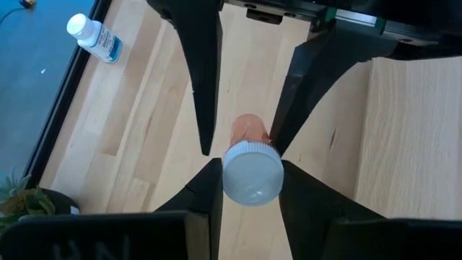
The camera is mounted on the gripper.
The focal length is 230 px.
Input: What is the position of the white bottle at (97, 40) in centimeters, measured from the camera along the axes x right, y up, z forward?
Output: -23.9, 16.2, 40.6
